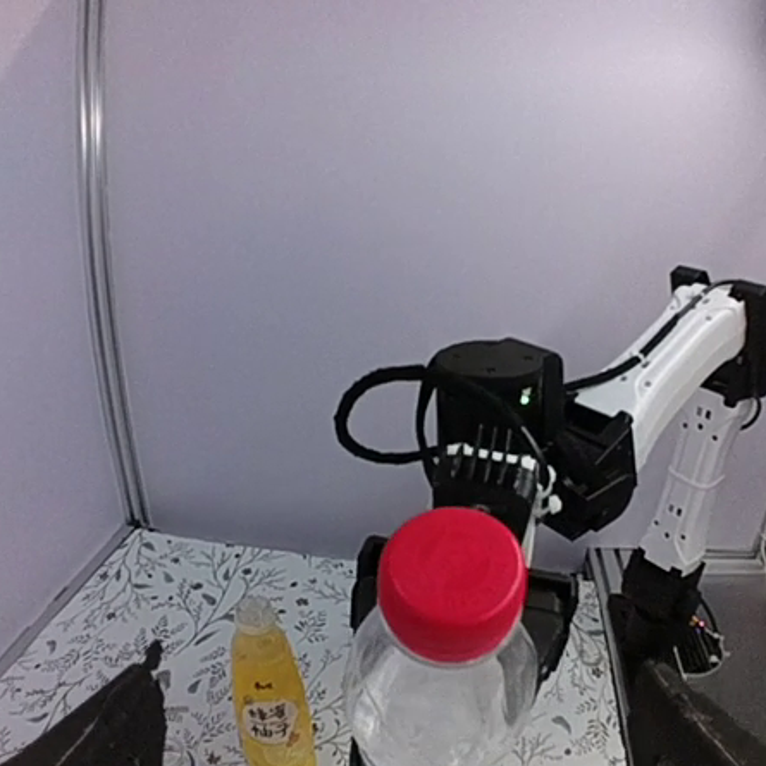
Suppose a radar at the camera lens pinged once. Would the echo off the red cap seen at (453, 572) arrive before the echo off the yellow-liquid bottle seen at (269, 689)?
Yes.
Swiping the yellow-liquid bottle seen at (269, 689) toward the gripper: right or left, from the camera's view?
Right.
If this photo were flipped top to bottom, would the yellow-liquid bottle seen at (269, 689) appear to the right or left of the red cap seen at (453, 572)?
Left.
